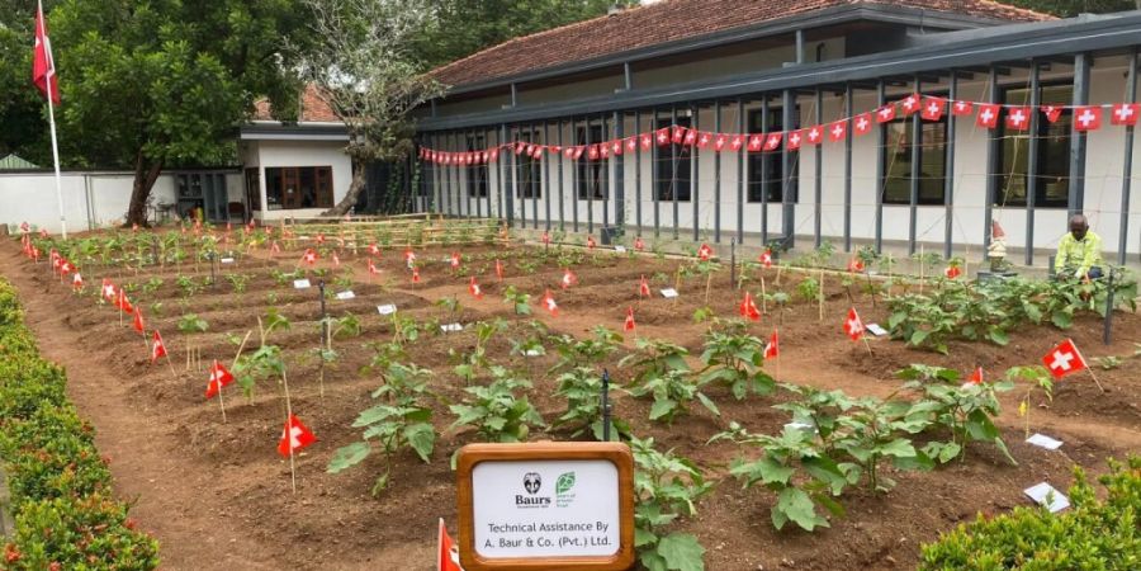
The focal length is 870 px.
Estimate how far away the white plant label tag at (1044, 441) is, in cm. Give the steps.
Edge pixels: (1027, 437), (1059, 447)
Real size ≈ 20.6 cm
Apparent size = sqrt((1059 - 1027)^2 + (447 - 437)^2) = 34 px
Distance from the camera = focal length * real size / apparent size = 870 * 20.6 / 34 = 527.1 cm
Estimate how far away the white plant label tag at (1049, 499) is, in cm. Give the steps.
Edge pixels: (1031, 485), (1065, 509)
Real size ≈ 20.9 cm
Apparent size = sqrt((1065 - 1031)^2 + (509 - 485)^2) = 42 px
Distance from the camera = focal length * real size / apparent size = 870 * 20.9 / 42 = 432.9 cm
